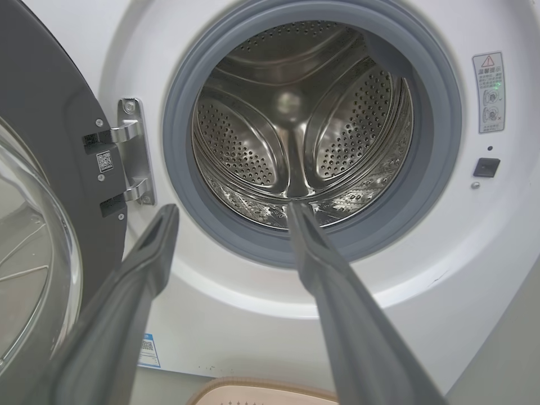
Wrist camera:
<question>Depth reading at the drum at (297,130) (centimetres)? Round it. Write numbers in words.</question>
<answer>Seventy-one centimetres.</answer>
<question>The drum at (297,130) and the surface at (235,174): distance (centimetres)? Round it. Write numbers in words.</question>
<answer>Twenty centimetres.</answer>
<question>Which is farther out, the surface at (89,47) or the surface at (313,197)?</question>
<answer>The surface at (313,197).</answer>
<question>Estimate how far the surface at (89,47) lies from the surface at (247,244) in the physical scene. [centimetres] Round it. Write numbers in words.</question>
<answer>Thirty-one centimetres.</answer>
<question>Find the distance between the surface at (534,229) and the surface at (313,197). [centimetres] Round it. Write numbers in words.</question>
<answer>Forty-seven centimetres.</answer>
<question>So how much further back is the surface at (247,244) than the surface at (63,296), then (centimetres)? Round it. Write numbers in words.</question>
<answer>Twenty centimetres.</answer>
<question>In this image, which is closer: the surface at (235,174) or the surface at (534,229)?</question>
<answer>The surface at (534,229).</answer>
